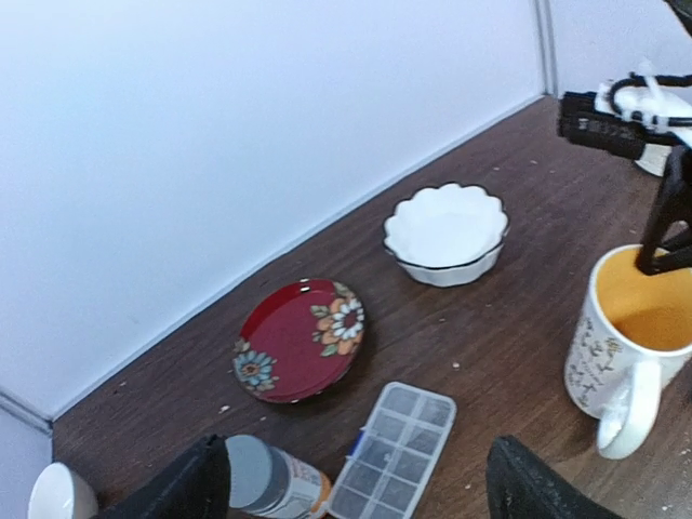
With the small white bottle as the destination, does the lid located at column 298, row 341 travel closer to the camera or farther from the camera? closer
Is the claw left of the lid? no
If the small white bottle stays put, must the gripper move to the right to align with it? no
